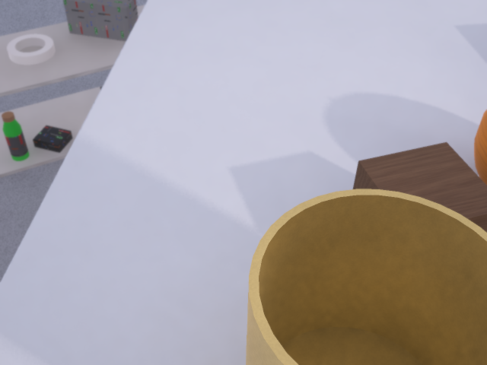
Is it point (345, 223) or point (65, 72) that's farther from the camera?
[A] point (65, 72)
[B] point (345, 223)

A

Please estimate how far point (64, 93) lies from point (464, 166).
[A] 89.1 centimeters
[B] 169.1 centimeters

B

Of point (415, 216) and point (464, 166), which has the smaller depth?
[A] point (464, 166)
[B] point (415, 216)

B

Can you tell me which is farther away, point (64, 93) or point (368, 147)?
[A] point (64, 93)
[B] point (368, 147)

A

